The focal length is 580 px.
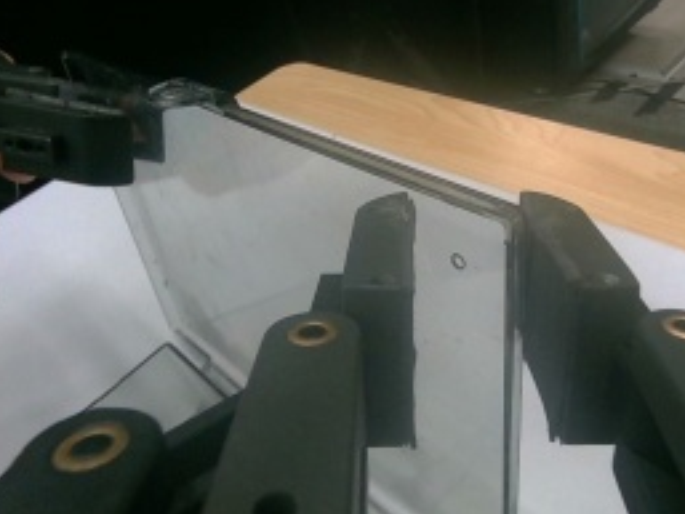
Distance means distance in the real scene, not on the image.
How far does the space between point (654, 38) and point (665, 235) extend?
1.736 meters

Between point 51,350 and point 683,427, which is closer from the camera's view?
point 683,427

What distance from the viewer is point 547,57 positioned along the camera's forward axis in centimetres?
140.3

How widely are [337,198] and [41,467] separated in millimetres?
87

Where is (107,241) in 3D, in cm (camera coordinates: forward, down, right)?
(43.2, -1.2, -16.2)

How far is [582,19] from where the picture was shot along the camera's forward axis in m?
1.433

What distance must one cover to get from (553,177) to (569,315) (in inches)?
12.68

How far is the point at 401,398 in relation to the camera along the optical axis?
0.257 ft

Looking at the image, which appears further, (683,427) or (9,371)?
(9,371)

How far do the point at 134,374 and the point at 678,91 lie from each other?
166.4 centimetres

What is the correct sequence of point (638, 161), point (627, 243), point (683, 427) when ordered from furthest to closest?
point (638, 161), point (627, 243), point (683, 427)

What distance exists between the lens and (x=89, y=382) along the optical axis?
0.334 m

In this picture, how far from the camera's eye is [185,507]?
63 millimetres

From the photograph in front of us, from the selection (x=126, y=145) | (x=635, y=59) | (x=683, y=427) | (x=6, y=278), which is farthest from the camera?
(x=635, y=59)

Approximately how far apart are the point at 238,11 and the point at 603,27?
1060 mm

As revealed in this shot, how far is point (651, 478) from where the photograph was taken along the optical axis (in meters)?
0.064

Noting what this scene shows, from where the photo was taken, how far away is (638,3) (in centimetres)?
163.0

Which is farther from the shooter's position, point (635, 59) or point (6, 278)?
point (635, 59)

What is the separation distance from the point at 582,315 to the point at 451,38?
1.412 metres

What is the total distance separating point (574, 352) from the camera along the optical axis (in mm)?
72

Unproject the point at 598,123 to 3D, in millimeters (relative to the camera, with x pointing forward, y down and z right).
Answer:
(1481, -361, 691)

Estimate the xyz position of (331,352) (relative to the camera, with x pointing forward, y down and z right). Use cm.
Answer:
(6.8, 1.1, -0.1)

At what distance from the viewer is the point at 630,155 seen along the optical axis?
360 mm
